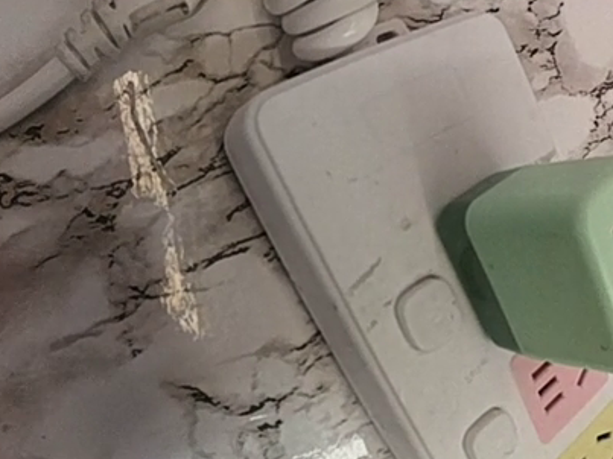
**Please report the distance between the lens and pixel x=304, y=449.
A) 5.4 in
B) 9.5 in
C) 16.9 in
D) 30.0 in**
A

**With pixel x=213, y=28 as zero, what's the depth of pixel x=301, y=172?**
-1.0 in

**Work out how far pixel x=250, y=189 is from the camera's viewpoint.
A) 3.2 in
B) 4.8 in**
B

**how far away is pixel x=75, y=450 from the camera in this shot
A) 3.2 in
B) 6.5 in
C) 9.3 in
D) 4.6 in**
D

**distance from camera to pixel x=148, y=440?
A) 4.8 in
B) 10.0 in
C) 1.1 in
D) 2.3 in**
A

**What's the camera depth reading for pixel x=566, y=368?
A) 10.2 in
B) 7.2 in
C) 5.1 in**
C

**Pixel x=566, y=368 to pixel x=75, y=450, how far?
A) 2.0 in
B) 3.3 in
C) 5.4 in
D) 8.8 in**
C

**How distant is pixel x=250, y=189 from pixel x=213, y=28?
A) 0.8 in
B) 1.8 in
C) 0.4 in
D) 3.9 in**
B

